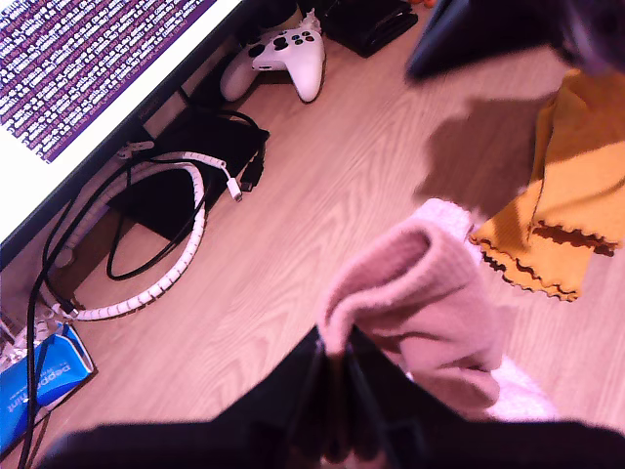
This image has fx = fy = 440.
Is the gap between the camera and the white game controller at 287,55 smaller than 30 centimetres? Nope.
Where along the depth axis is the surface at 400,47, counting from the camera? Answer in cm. The camera is 56.4 centimetres from the surface at 400,47.
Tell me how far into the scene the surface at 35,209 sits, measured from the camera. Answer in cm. I'd say 41.5 centimetres.
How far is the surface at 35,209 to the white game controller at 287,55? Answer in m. 0.337 metres or so.
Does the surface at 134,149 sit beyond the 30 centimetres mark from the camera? Yep.
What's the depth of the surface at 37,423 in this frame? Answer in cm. Around 42.8 centimetres.
